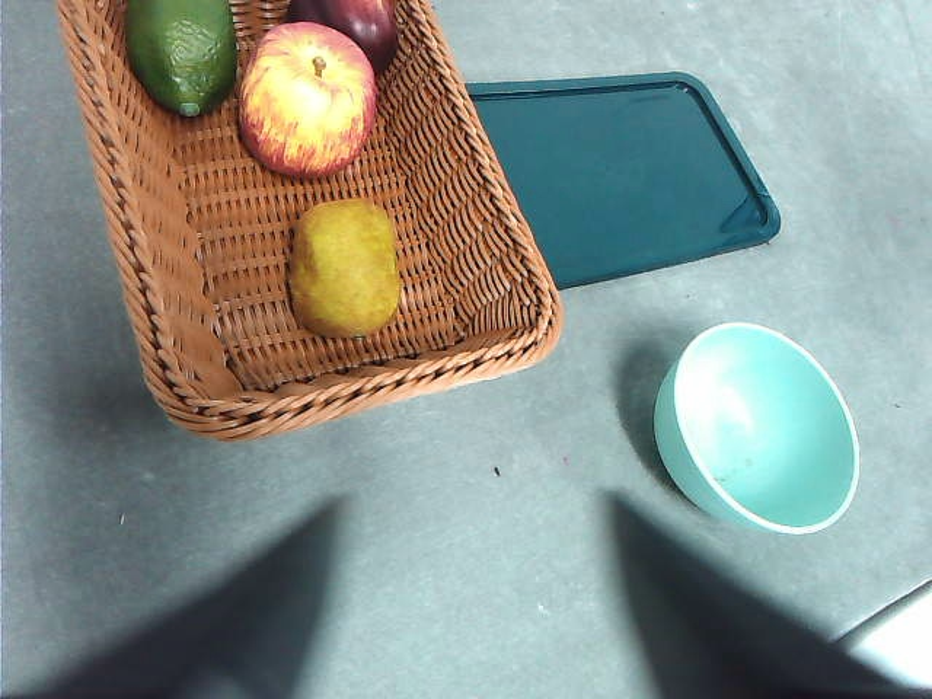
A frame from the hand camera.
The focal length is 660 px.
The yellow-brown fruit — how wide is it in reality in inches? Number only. 2.0
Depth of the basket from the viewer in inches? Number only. 10.8
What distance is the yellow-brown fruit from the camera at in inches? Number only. 12.4
